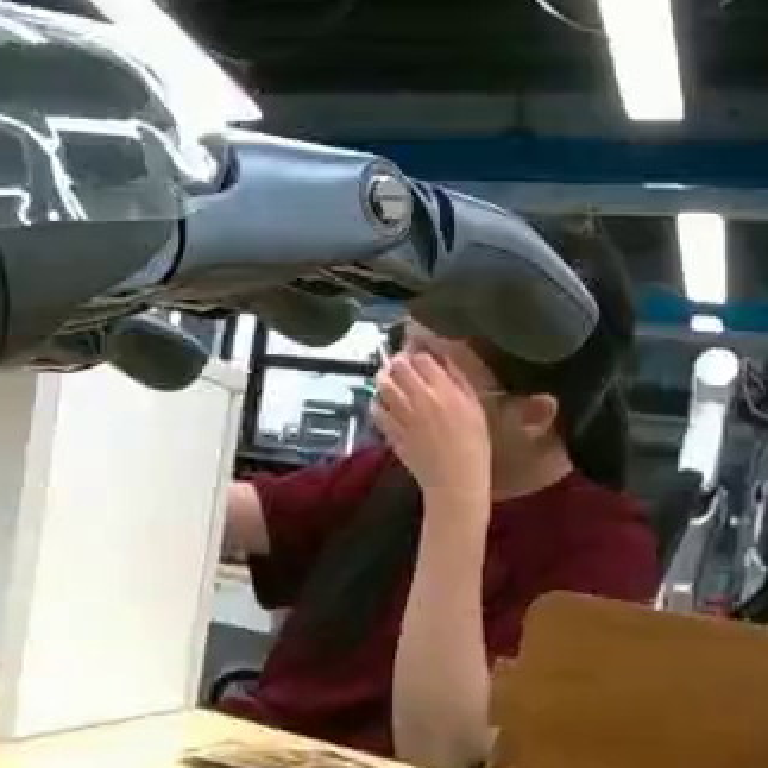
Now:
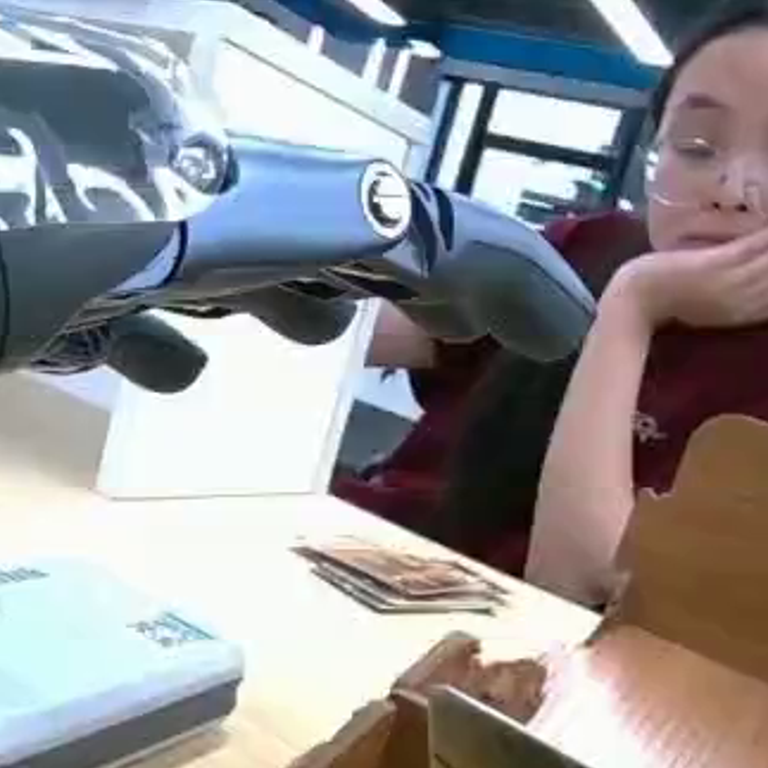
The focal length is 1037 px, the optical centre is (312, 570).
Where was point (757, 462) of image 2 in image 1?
[579, 624]
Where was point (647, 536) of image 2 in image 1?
[509, 693]
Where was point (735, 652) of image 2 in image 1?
out of view
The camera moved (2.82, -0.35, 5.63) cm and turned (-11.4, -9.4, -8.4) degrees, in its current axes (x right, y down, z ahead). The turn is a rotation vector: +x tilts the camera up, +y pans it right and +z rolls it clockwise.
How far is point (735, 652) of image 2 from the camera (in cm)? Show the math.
Same point in image 1: out of view, so can't triangulate
Depth ≈ 24.7 cm
